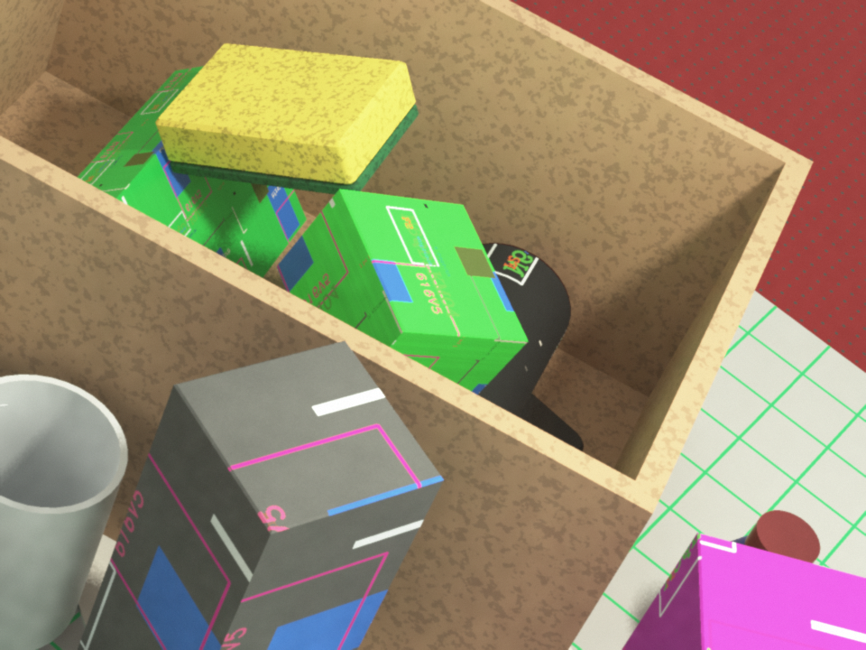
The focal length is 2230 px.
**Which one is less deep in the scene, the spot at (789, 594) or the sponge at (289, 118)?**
the spot at (789, 594)

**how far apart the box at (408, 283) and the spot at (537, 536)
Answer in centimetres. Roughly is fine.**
13 centimeters

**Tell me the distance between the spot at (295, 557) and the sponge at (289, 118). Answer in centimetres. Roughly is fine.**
27 centimeters

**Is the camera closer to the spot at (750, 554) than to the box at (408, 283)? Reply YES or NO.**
YES

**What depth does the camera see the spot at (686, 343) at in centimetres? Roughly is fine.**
104 centimeters

